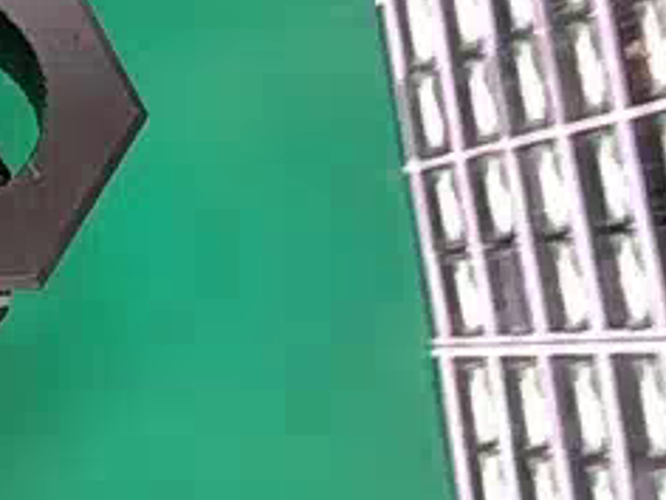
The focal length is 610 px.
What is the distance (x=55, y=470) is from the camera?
0.25 m

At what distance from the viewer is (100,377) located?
0.28 metres

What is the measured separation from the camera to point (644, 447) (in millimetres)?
476

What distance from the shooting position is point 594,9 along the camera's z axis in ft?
1.55

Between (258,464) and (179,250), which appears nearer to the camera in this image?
(179,250)

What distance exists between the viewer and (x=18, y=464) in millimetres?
239

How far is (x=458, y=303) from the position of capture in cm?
55.4

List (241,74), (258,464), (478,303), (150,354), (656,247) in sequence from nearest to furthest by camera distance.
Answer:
1. (150,354)
2. (258,464)
3. (241,74)
4. (656,247)
5. (478,303)

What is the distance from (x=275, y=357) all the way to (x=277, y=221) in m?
0.09

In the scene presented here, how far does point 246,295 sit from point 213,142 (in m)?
0.10

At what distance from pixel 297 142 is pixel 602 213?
0.24 metres

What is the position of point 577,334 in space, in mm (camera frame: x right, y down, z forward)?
(185, 65, 498)

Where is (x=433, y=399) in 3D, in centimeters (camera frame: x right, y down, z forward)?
(8.5, 13.1, 55.2)

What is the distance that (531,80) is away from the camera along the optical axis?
0.50 m

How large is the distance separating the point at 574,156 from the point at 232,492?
353mm

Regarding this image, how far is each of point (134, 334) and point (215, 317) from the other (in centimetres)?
5.9

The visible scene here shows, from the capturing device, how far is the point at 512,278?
0.53 m

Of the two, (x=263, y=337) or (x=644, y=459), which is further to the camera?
(x=644, y=459)

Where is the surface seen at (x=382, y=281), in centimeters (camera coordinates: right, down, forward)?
(3.8, 2.5, 51.1)

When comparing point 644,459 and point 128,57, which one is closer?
point 128,57

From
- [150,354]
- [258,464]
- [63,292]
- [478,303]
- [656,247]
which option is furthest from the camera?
[478,303]

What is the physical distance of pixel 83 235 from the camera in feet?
0.92

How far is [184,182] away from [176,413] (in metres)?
0.13
